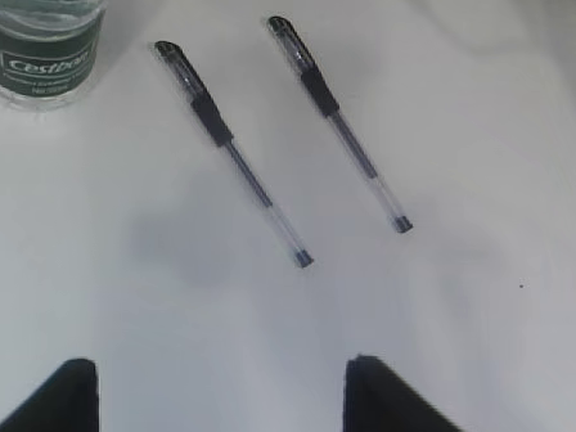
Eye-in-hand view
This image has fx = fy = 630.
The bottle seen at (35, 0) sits 7.2 inches from the gripper's fingertips.
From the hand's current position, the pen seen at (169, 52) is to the left.
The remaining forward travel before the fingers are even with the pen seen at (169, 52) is 10.6 inches.
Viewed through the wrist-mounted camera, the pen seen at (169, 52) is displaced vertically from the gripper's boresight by 1.6 inches up.
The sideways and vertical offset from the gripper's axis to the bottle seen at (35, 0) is 2.7 inches left and 2.7 inches up.
